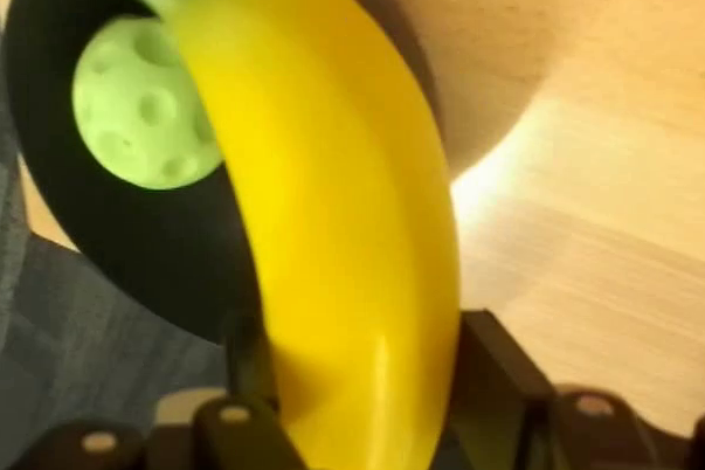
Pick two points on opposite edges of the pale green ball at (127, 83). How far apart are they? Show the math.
Physical span ≈ 6.4 cm
Opposite edges: (104, 26), (169, 189)
Span in pixels = √((169 − 104)² + (189 − 26)²) = 175 px
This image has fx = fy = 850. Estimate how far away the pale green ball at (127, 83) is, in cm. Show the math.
Distance = focal length × physical span ÷ span in pixels = 850 × 6.4 ÷ 175 = 31.1 cm
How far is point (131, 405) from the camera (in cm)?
212.9
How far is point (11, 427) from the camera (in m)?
2.538
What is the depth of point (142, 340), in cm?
194.4
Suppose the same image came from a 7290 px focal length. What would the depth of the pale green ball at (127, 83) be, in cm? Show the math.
Distance = focal length × physical span ÷ span in pixels = 7290 × 6.4 ÷ 175 = 266.6 cm
